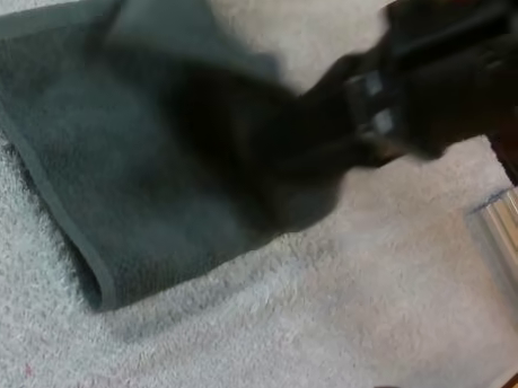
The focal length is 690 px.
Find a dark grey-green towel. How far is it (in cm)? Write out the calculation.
Location: (125, 97)
Edges: (84, 1), (217, 265)
Size in pixels = √((217 - 84)² + (265 - 1)²) = 296 px
Actual size ≈ 16.8 cm
Depth = focal length · actual size / size in pixels = 690 · 16.8 / 296 = 39.2 cm
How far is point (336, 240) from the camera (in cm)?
45.3
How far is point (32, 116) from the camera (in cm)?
35.2
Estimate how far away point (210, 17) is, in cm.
44.2
